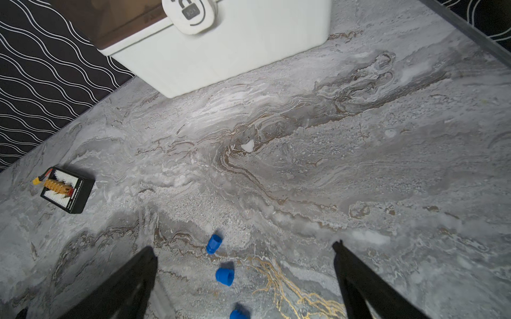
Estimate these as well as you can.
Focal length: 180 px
- How far ahead of the fingertips, along the gripper's axis, is the blue stopper near (x=215, y=240) in mm? Format: JSON
- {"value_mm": 103}
- How far is the blue stopper near (x=215, y=240) laterally from where the fingertips are in mm? Format: JSON Positive means right.
- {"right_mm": -44}
